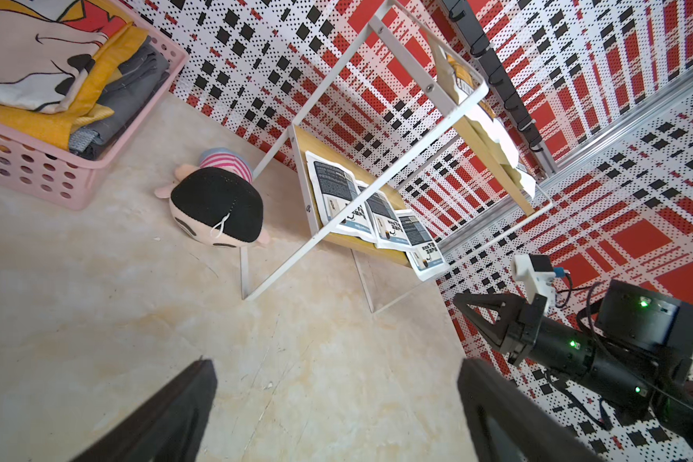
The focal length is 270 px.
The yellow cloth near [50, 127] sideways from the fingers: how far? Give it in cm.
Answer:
Left by 25.9 cm
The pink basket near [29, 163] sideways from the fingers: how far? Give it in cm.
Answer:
Left by 27.9 cm
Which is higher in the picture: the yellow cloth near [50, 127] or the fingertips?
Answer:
The yellow cloth near [50, 127]
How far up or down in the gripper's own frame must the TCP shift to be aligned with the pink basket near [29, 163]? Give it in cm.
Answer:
Up by 2.4 cm
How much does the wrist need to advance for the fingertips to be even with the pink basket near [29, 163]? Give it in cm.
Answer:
17.6 cm
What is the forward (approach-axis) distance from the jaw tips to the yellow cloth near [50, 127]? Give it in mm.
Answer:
189 mm
